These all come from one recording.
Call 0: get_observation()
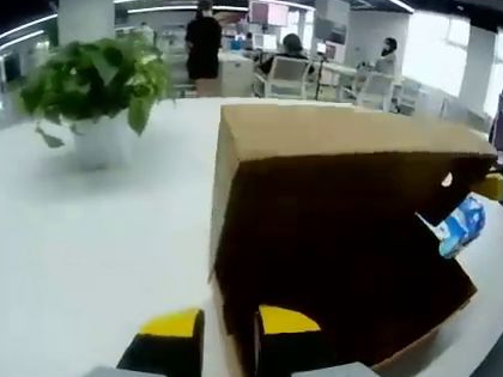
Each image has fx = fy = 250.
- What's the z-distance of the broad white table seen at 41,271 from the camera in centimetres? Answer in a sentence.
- Measured from the camera, the broad white table seen at 41,271 is 26.1 cm away.
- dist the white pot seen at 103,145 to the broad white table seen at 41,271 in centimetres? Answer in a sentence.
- The broad white table seen at 41,271 lies at a distance from the white pot seen at 103,145 of about 31.2 cm.
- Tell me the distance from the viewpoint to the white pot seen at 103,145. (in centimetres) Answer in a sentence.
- In camera coordinates, the white pot seen at 103,145 has a depth of 48.3 cm.
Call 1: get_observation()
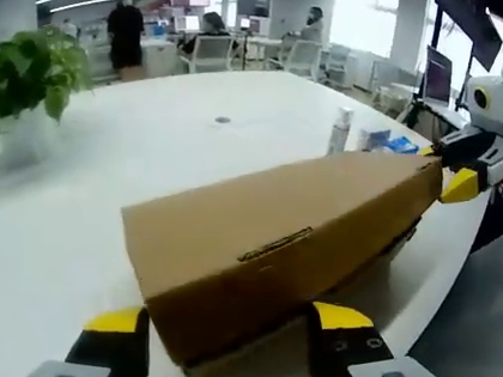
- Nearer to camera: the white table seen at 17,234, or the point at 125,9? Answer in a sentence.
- Out of the white table seen at 17,234 and the point at 125,9, closest to the camera is the white table seen at 17,234.
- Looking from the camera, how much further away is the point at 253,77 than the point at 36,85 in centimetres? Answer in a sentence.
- The front-to-back separation from the point at 36,85 back to the point at 253,77 is 78.4 cm.
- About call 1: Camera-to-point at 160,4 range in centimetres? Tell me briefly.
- The scene depth at the point at 160,4 is 426.0 cm.
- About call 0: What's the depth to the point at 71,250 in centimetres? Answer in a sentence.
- The point at 71,250 has a depth from the camera of 30.5 cm.
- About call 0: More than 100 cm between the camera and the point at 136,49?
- No.
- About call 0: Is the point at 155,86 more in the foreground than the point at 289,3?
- Yes.
